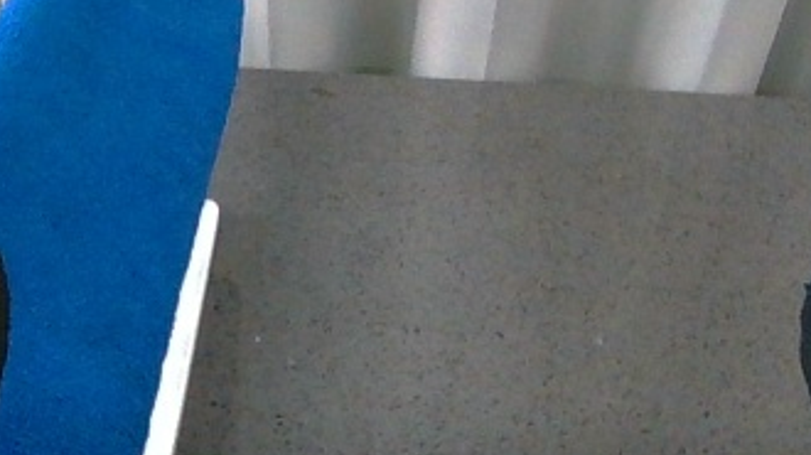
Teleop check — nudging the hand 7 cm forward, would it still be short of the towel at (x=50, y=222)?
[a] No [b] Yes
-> [b]
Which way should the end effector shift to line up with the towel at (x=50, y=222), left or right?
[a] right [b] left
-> [b]
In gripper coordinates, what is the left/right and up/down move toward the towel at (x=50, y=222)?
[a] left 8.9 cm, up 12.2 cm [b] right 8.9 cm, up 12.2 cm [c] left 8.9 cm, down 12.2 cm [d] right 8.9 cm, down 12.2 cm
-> [c]
